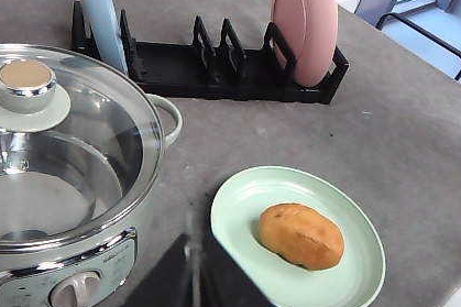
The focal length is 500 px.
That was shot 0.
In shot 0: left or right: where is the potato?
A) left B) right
B
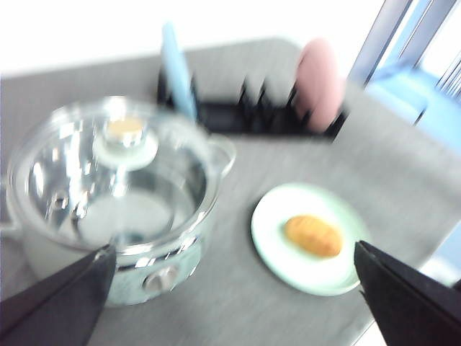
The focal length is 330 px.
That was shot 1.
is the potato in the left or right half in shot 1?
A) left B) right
B
